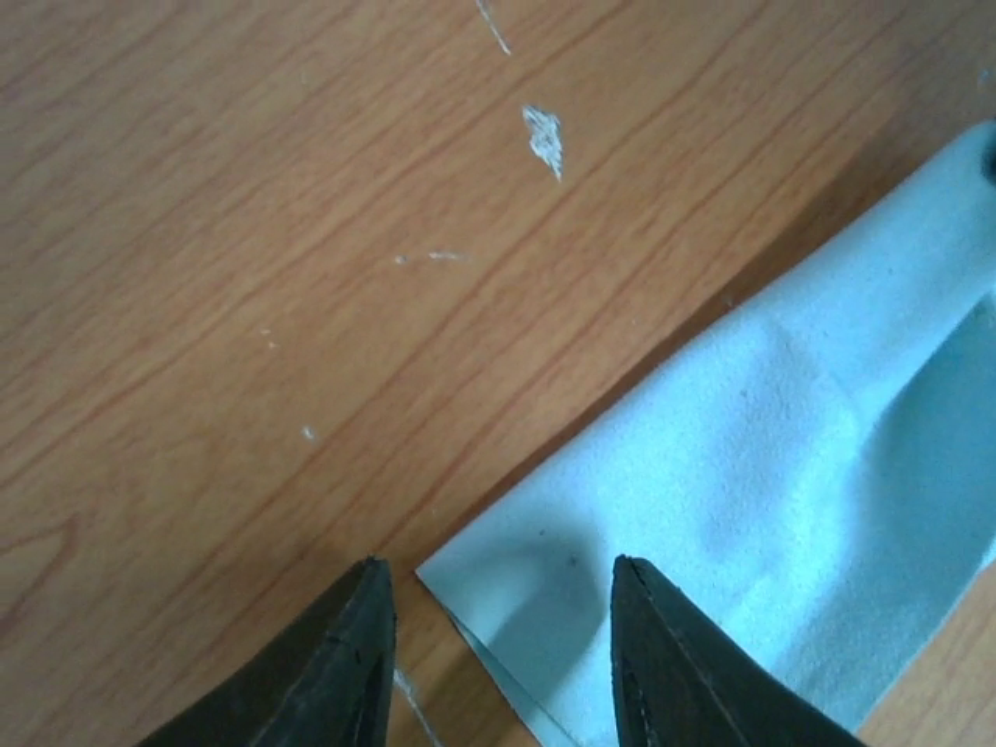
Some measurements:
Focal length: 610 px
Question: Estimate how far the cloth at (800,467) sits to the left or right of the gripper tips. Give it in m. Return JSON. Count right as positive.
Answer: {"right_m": 0.053}

